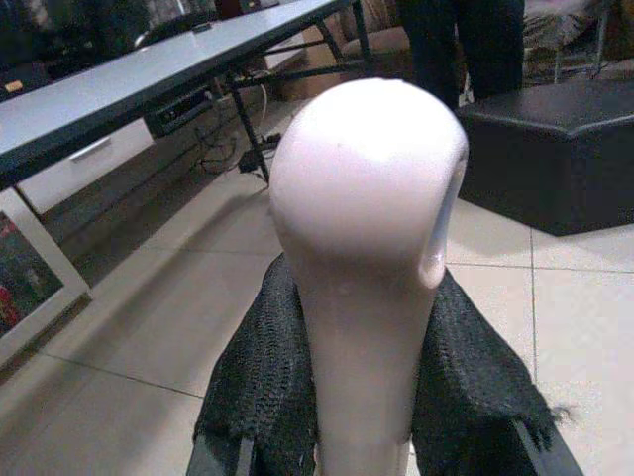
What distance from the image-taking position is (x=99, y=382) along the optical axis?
1000 millimetres

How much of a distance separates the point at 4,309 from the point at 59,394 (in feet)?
1.085

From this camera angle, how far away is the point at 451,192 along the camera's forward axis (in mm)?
63

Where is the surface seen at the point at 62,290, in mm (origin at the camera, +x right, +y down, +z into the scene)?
(-815, 158, 1262)

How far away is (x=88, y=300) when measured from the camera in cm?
134.1

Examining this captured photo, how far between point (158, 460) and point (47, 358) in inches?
23.67

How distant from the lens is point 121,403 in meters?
0.921

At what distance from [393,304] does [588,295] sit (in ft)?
3.122

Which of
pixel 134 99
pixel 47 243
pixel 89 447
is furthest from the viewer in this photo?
pixel 47 243

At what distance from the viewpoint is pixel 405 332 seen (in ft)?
0.200

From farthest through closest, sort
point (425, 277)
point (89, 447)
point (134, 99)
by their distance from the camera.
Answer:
point (89, 447), point (134, 99), point (425, 277)

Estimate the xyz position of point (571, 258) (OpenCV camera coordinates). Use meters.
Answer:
(0.571, 0.042, 0.916)

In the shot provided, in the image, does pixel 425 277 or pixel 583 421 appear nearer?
pixel 425 277

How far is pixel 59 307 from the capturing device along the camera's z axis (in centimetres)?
126.8

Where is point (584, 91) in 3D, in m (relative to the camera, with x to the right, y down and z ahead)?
(0.643, -0.361, 0.975)

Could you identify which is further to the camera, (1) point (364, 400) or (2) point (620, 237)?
(2) point (620, 237)

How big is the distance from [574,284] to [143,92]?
2.927 ft

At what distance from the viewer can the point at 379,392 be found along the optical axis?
0.218ft

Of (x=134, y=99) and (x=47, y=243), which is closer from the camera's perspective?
(x=134, y=99)

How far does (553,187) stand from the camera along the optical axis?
3.082 ft

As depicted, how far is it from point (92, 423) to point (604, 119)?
1.292m

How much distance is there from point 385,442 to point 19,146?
465 mm

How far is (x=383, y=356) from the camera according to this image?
0.062 m
